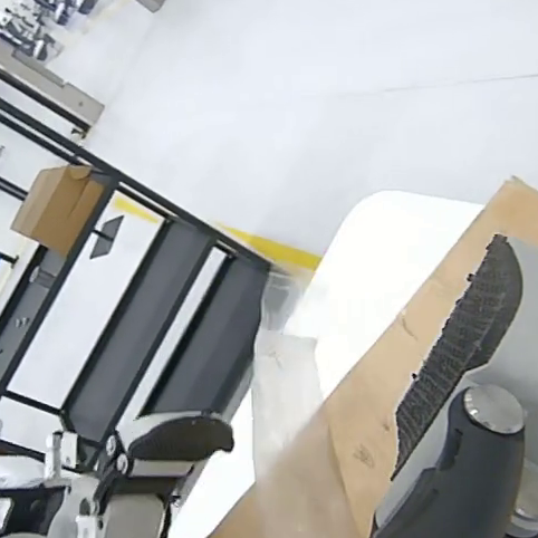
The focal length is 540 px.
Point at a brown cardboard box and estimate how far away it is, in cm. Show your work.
Pixel: (60, 207)
Endpoints: (41, 243), (81, 167)
Size in pixels = √((81 − 41)² + (243 − 167)²) = 86 px
True size ≈ 21.2 cm
Distance from the camera = focal length × true size / size in pixels = 540 × 21.2 / 86 = 133.1 cm
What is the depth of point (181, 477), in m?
0.283
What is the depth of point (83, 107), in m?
4.205
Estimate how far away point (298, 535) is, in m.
0.286
